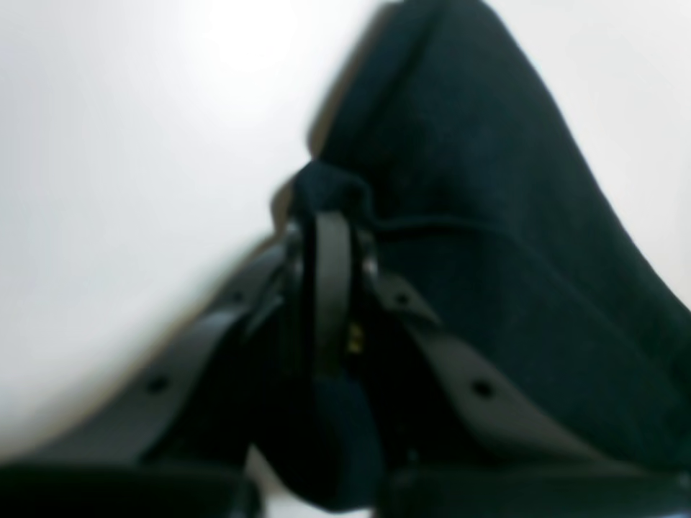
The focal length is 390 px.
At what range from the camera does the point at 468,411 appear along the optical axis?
6.3 cm

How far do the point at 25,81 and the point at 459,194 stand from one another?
12.9 cm

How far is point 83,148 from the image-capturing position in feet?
0.298

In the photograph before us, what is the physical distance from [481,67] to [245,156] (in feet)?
0.289

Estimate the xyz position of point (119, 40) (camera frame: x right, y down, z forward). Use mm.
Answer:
(-55, -53, 91)

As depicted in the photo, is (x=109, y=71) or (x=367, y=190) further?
(x=367, y=190)

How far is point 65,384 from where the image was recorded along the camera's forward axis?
98 mm

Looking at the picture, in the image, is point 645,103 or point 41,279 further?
point 645,103

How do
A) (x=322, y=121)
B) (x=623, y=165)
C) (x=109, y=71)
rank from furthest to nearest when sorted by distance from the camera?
(x=623, y=165)
(x=322, y=121)
(x=109, y=71)

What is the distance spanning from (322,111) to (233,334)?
7.5cm

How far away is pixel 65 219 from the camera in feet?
0.300

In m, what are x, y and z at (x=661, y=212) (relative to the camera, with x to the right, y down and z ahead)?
(0.167, -0.025, 0.218)

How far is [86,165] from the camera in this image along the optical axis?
0.301 feet

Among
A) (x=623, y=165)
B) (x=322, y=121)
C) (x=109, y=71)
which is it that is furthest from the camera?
(x=623, y=165)

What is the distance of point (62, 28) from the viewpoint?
0.085 metres

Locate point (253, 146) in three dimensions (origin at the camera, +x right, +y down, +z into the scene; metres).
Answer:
(-0.026, -0.032, 0.111)

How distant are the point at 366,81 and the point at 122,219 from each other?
0.268ft

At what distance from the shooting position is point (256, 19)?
105mm

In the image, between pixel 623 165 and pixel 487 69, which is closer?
pixel 487 69

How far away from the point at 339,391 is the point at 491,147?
102 mm

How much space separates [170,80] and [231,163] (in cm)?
2.5

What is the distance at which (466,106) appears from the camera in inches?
5.45

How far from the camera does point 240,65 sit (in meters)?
0.105
